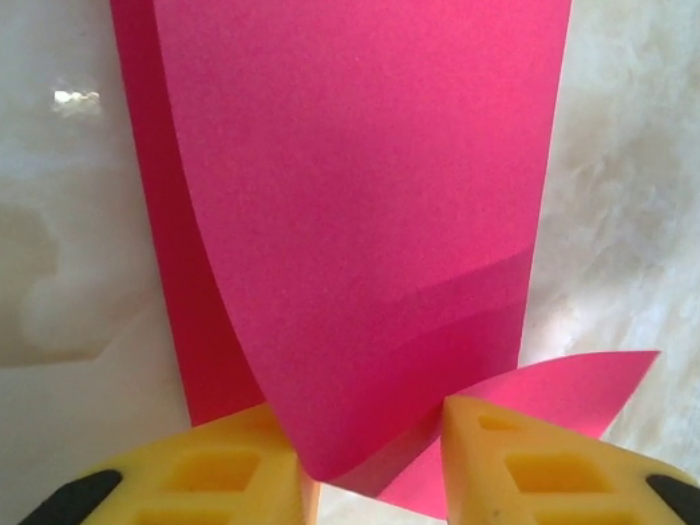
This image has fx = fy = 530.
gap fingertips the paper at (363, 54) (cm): 6.5
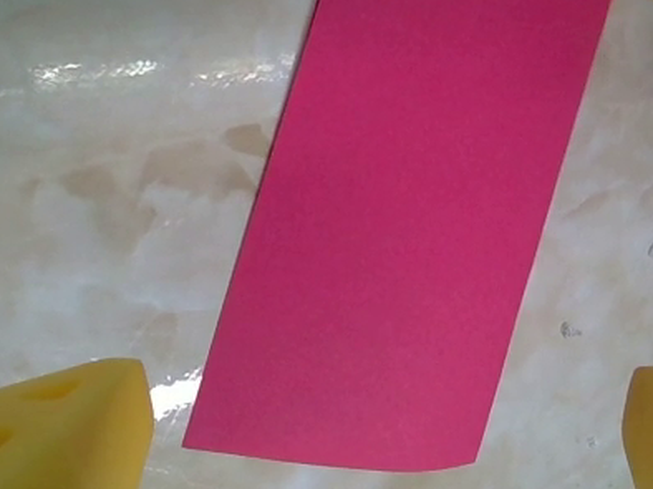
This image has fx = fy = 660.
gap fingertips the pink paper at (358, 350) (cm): 9.5
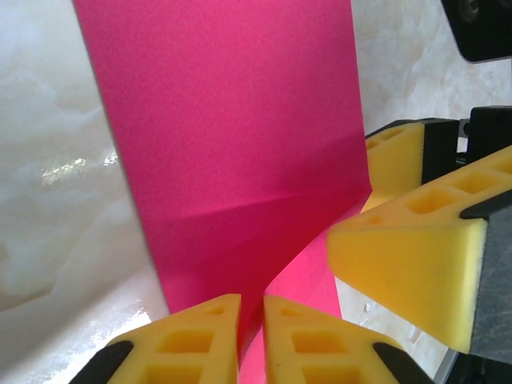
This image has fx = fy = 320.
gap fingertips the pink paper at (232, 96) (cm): 8.1
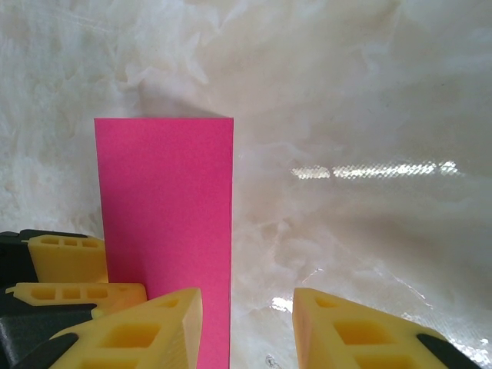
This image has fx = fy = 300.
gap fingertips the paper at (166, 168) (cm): 8.5
